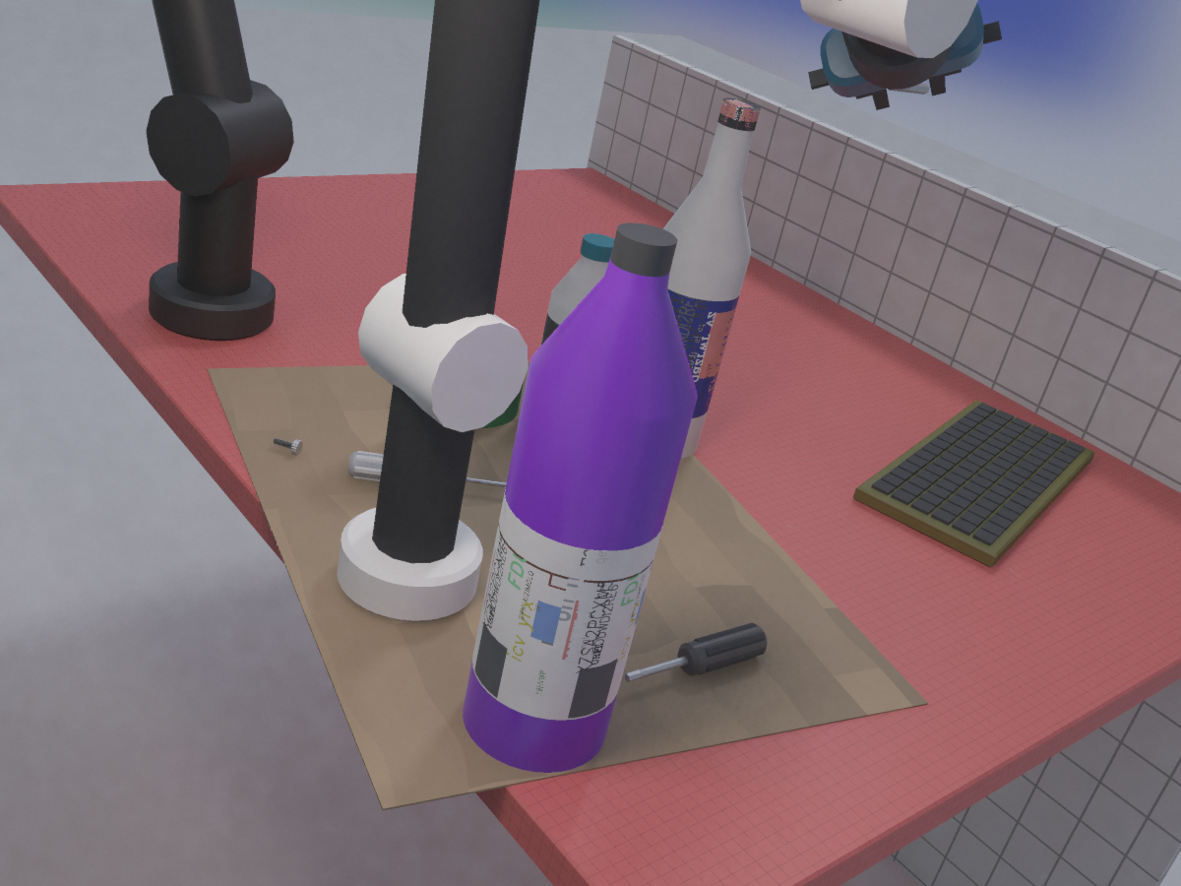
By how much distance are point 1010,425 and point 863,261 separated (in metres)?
0.321

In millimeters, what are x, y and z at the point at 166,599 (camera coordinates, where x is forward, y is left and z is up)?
(1751, 609, -224)

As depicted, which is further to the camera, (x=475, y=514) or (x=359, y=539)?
(x=475, y=514)

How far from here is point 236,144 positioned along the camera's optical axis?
100.4 centimetres

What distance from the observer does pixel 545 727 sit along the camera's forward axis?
68.1cm

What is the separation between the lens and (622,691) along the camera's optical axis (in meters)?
0.775

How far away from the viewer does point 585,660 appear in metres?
0.662

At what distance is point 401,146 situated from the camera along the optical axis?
392.4 centimetres

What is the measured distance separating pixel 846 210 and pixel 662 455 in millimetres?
948

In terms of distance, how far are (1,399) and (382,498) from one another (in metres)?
1.621

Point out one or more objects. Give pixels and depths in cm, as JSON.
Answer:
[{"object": "screwdriver", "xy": [712, 652], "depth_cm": 79.5}, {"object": "keyboard", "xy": [976, 481], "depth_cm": 110.6}]

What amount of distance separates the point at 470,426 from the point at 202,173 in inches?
16.95

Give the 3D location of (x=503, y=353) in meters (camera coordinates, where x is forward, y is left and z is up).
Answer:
(0.728, 0.052, 0.053)

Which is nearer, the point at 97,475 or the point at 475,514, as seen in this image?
the point at 475,514

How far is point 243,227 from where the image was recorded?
42.16 inches

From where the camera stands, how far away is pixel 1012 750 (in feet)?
2.636

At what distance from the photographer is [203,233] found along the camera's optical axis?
105.7 cm

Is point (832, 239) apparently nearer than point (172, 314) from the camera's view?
No
